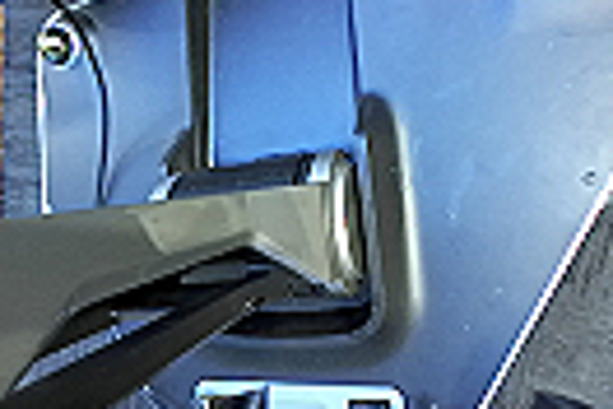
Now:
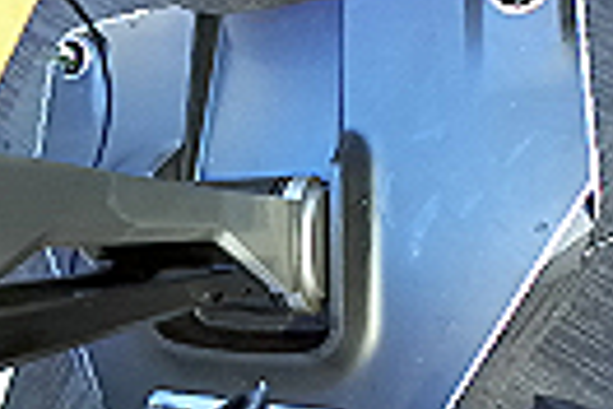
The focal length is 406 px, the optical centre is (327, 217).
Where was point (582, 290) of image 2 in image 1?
out of view
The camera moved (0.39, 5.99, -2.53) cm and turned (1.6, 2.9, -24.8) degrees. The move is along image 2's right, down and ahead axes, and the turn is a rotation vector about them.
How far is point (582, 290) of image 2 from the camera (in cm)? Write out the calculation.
In image 1: out of view, so can't triangulate
Depth ≈ 59.9 cm
